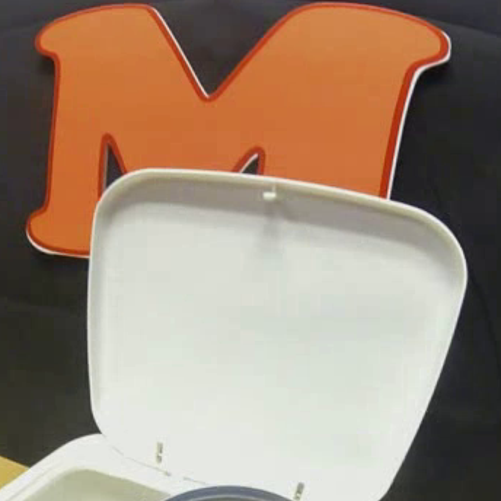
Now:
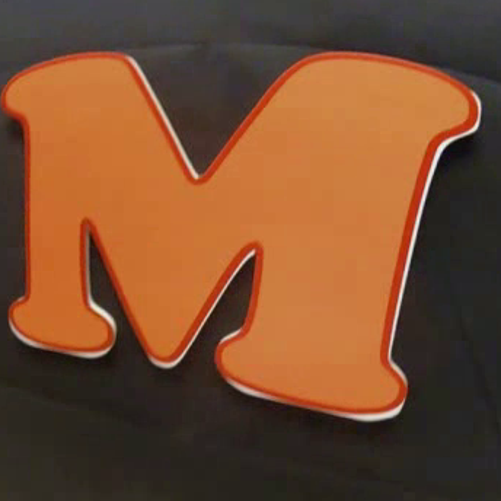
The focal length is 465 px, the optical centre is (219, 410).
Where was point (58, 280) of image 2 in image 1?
[77, 190]
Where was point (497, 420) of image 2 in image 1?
[486, 318]
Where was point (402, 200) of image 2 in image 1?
[386, 112]
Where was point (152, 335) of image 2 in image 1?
hidden
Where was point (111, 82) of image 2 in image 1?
[135, 26]
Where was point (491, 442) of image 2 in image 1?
[482, 341]
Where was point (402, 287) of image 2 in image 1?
[390, 183]
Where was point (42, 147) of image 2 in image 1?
[71, 78]
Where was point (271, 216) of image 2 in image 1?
[272, 126]
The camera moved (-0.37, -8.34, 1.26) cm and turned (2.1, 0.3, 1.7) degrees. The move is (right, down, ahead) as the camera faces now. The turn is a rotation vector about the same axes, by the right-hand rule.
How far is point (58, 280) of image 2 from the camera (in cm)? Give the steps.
Same point in image 1: (77, 190)
Lens distortion: too large to triangulate
Depth by eye: about 35.7 cm
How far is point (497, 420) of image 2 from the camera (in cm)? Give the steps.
Same point in image 1: (486, 318)
Lens distortion: too large to triangulate
Depth by eye: about 30.3 cm
